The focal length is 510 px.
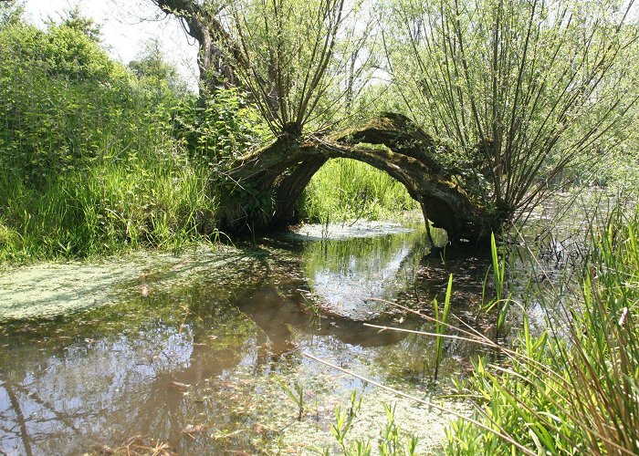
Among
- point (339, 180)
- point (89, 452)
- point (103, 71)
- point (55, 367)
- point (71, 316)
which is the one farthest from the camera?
point (103, 71)

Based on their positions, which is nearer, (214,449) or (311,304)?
(214,449)

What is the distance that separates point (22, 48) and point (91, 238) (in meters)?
4.20

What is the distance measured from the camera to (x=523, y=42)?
5.23 m

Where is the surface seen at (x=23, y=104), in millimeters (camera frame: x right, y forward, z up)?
(-3576, 6184, 1493)

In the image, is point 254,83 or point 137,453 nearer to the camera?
point 137,453

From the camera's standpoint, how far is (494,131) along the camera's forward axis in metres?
5.62

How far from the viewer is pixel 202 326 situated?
3.70m

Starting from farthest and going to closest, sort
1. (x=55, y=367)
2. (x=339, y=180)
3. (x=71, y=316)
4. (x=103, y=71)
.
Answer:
(x=103, y=71) > (x=339, y=180) > (x=71, y=316) > (x=55, y=367)

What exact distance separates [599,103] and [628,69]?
402 millimetres

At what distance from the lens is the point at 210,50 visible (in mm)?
7305

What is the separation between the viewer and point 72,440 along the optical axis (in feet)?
7.53

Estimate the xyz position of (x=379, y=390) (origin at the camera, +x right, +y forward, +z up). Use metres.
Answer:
(0.33, 2.80, -0.89)

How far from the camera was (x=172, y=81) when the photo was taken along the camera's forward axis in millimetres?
12352

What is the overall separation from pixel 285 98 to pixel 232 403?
13.1 ft

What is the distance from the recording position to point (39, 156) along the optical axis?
591 centimetres

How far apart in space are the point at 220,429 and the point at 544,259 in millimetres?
4854

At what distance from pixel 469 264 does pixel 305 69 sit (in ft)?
9.69

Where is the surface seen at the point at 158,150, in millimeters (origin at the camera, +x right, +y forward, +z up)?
(-1998, 6352, 968)

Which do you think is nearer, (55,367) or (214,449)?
(214,449)

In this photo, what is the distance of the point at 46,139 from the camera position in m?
5.85

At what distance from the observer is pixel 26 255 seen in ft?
16.0

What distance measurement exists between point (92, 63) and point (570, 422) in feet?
66.8
